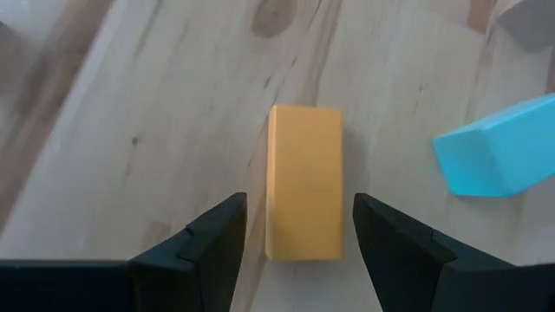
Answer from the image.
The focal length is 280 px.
In image terms, is the teal block at [499, 156] left of the end effector? Return a boolean.
Answer: false
how far the orange block at [303, 183] from gripper fingers
Measure in cm. Number only.
Answer: 0.9
if the hand moves 2 cm straight ahead, does it still fall short of the teal block at [499, 156]
Return a boolean.
Answer: false
